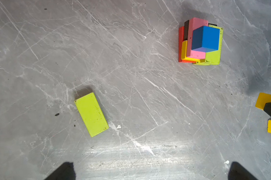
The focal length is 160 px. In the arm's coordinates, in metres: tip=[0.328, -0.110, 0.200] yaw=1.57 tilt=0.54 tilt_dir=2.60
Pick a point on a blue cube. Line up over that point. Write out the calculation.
Blue cube: at (205, 38)
Where the gripper would land: (116, 111)
Gap right in the image ≈ 0.120 m
Gap up in the image ≈ 0.107 m
Image right, in the arm's axes = (cos(yaw), sin(yaw)) = (cos(1.57), sin(1.57)) = (0.001, 1.000)
Image up, in the arm's axes = (-sin(yaw), cos(yaw)) = (-1.000, 0.001)
Move = gap right × image right + gap up × image up = 0.120 × (0.001, 1.000) + 0.107 × (-1.000, 0.001) = (-0.107, 0.120) m
New position = tip + move = (0.328, -0.110) + (-0.107, 0.120) = (0.221, 0.010) m
Length of the move = √((-0.107)² + 0.120²) = 0.161 m
Already lined up (within 0.02 m)? 0.161 ≥ 0.02, so no
